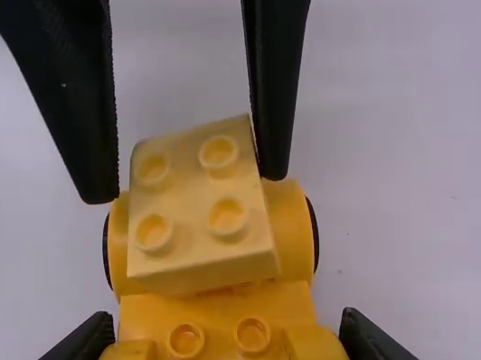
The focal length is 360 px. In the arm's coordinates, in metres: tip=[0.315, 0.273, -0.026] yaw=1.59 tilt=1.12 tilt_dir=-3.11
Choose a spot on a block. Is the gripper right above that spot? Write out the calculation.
Block: pixel (201, 235)
Spot straight below the gripper: (226, 331)
Gap right in the picture ≈ -0.004 m
Gap up in the picture ≈ 0.012 m
Picture right, in the arm's axes = (cos(yaw), sin(yaw)) = (cos(1.59), sin(1.59)) = (-0.019, 1.000)
Picture up, in the arm's axes = (-sin(yaw), cos(yaw)) = (-1.000, -0.019)
Move = gap right × picture right + gap up × picture up = -0.004 × (-0.019, 1.000) + 0.012 × (-1.000, -0.019) = (-0.012, -0.004) m
Target = tip + move = (0.315, 0.273) + (-0.012, -0.004) = (0.303, 0.269) m
Length of the move = √((-0.012)² + (-0.004)²) = 0.013 m
Lined up (within 0.02 m)? 0.013 < 0.02, so yes
